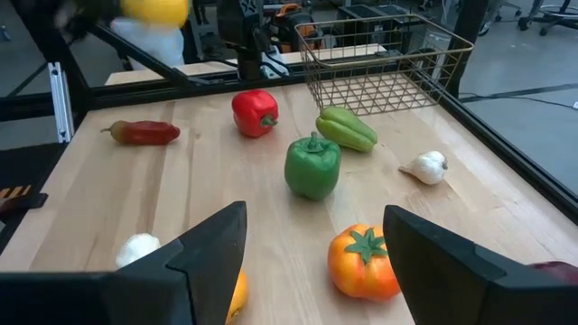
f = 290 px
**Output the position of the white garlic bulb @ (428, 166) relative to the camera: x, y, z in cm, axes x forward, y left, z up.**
(40.8, -19.1, -0.4)

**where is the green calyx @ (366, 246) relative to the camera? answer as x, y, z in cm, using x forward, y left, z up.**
(29.0, -7.4, -8.2)

